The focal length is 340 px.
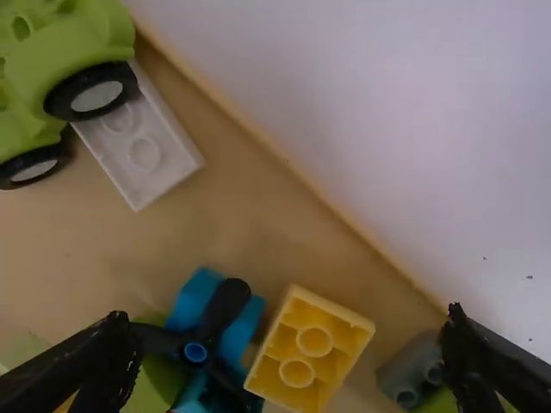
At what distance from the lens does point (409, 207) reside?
12.7 centimetres

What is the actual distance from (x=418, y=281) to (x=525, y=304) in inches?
1.66

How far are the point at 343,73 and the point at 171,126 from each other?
63 millimetres

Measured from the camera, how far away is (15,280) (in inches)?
6.51

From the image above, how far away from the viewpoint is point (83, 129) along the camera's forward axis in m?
0.121

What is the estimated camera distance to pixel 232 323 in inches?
4.94

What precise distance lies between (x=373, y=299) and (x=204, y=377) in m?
0.074

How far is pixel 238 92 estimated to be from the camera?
0.123m

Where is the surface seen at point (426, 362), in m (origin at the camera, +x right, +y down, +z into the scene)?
(0.056, 0.060, 0.130)

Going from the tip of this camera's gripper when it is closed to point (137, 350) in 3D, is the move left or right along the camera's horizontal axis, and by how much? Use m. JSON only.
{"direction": "left", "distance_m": 0.043}

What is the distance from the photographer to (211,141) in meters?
0.128

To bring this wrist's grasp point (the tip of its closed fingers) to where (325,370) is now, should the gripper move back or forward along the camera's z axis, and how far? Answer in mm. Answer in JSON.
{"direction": "forward", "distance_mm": 32}

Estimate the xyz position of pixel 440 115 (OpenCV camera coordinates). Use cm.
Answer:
(5.4, -3.3, 11.6)

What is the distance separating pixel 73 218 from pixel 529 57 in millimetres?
185

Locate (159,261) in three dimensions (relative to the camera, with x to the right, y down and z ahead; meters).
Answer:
(-0.054, 0.023, 0.148)

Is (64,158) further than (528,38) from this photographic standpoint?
Yes

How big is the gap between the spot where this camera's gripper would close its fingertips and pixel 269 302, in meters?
0.052

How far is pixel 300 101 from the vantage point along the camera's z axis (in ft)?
0.398

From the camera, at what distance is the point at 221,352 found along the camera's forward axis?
0.421ft

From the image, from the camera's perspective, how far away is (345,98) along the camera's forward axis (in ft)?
0.389

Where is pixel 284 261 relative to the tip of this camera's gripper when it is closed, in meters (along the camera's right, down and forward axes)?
(0.000, -0.013, 0.044)

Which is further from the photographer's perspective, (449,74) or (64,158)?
(64,158)

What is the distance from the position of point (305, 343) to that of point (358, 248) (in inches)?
1.63
